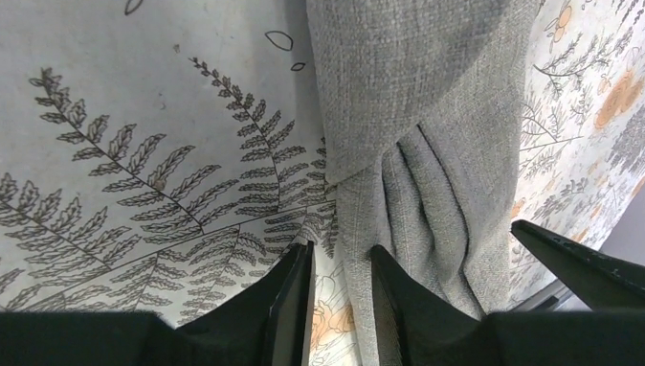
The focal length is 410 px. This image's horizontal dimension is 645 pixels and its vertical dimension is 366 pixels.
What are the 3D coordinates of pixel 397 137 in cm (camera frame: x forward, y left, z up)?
(12.2, -2.2, 1.3)

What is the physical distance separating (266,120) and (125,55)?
3.8 centimetres

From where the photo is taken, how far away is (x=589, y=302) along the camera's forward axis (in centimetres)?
16.5

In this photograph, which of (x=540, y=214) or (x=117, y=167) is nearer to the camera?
(x=117, y=167)

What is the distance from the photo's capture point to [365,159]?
124mm

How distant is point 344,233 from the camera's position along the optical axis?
0.15 meters

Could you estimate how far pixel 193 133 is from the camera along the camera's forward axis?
10.2cm

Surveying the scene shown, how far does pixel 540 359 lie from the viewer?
30mm

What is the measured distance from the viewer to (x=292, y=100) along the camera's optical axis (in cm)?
11.5

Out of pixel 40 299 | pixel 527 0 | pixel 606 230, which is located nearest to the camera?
pixel 40 299

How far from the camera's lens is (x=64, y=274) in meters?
0.10

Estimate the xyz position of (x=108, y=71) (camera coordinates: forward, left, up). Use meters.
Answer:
(0.084, 0.042, 0.022)

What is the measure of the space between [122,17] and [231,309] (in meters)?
0.06

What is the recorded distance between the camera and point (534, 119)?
222 millimetres

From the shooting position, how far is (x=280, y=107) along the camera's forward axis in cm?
11.4

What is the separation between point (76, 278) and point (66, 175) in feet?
0.09

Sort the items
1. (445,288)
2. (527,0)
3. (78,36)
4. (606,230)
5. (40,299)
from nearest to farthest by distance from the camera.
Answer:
(78,36)
(40,299)
(527,0)
(445,288)
(606,230)

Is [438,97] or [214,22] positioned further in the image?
[438,97]

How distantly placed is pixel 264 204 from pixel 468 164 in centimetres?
7.8

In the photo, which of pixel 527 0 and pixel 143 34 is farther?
pixel 527 0

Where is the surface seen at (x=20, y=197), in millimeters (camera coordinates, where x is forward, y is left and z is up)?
(85, 61, -3)

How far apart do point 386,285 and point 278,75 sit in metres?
0.06

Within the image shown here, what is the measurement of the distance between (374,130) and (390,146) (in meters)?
0.01
